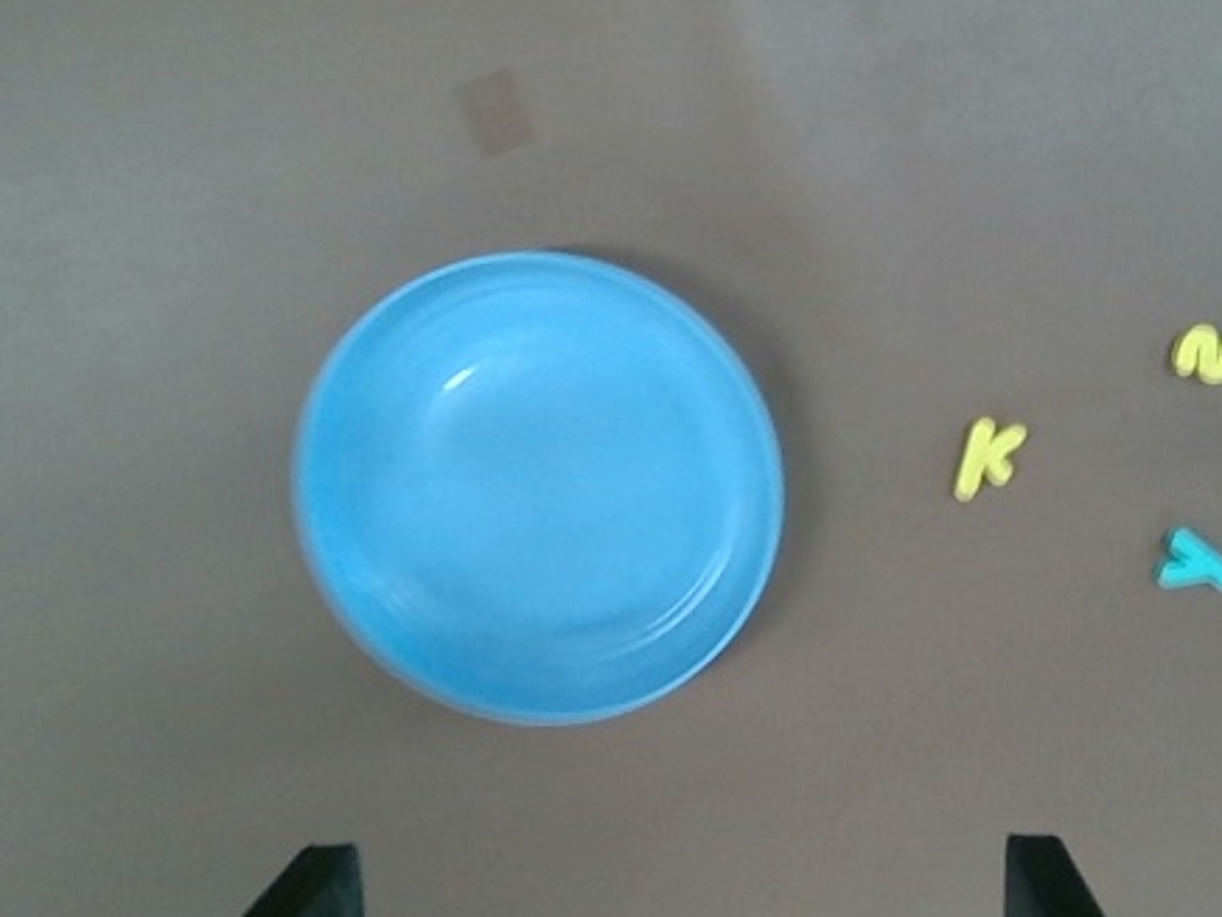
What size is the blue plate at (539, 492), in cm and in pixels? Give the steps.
Physical span ~ 19.8 cm
Opposite edges: (295, 487), (780, 487)
Span in the image = 780 - 295 = 485 px
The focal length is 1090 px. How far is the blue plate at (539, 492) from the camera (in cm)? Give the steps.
Distance from the camera = focal length * physical span / span in the image = 1090 * 19.8 / 485 = 44.5 cm
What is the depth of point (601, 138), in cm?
43.2
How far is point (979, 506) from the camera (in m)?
0.465
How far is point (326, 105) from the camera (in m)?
0.430
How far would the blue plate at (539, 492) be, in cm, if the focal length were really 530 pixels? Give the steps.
Distance from the camera = focal length * physical span / span in the image = 530 * 19.8 / 485 = 21.6 cm
